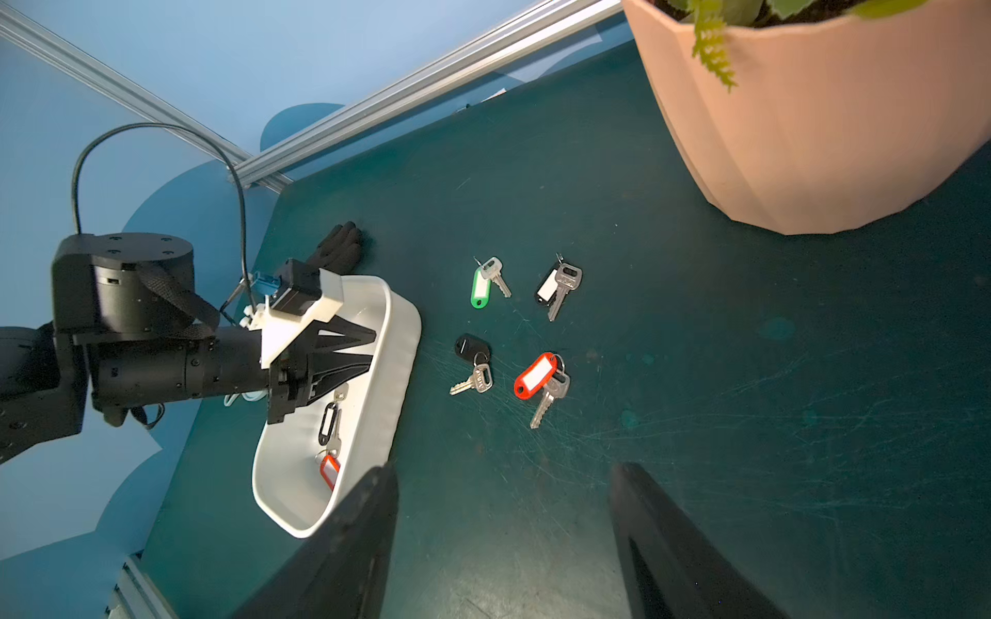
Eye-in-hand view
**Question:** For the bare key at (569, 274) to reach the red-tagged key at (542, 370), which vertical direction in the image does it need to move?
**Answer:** down

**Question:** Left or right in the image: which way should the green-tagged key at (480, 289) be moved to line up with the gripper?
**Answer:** right

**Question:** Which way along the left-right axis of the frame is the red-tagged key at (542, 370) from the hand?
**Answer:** right

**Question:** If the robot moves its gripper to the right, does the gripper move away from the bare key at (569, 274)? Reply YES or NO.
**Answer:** NO

